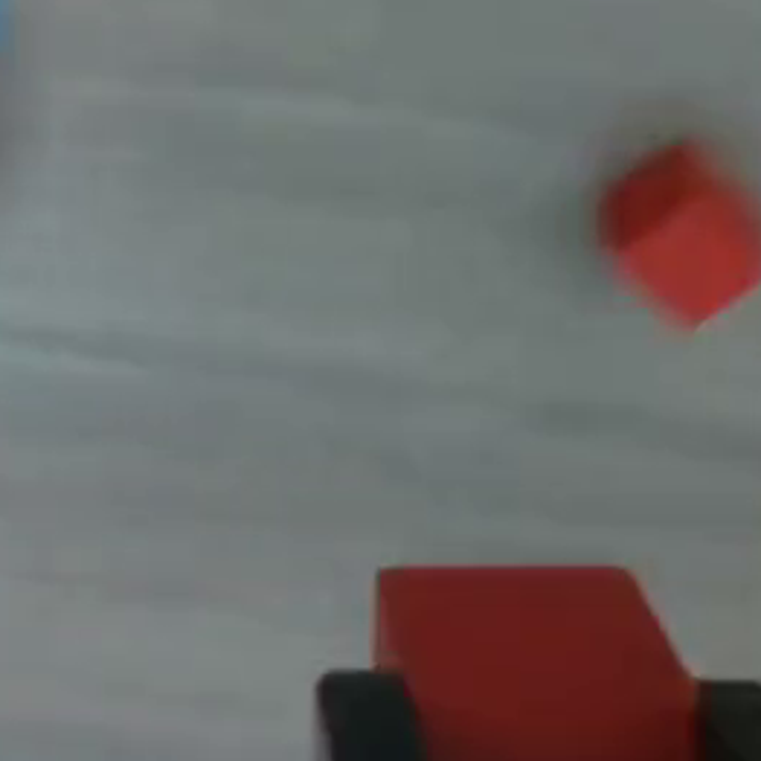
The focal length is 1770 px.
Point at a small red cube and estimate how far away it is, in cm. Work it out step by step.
Location: (681, 228)
Edge pixels: (627, 174), (745, 291)
Size in the image = √((745 − 627)² + (291 − 174)²) = 166 px
Physical size ≈ 3.5 cm
Distance from the camera = focal length × physical size ÷ size in the image = 1770 × 3.5 ÷ 166 = 37.3 cm
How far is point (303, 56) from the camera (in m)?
0.384
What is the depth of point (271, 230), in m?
0.409
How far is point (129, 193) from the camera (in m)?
0.408
